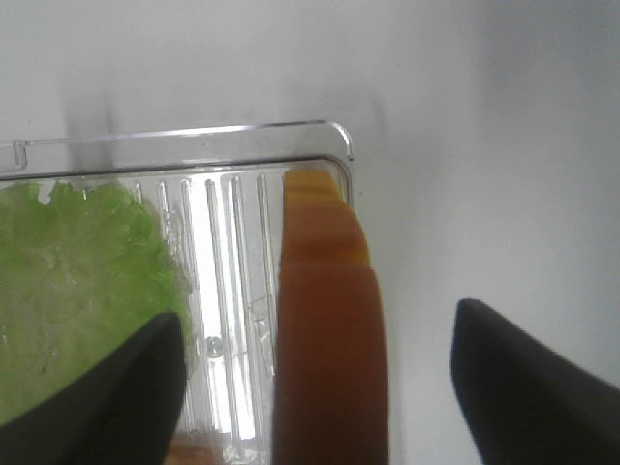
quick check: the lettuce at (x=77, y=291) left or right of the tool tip My answer: left.
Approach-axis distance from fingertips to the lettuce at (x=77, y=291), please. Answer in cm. 7.2 cm.
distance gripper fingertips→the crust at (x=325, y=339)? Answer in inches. Around 1.6 in, I'd say.
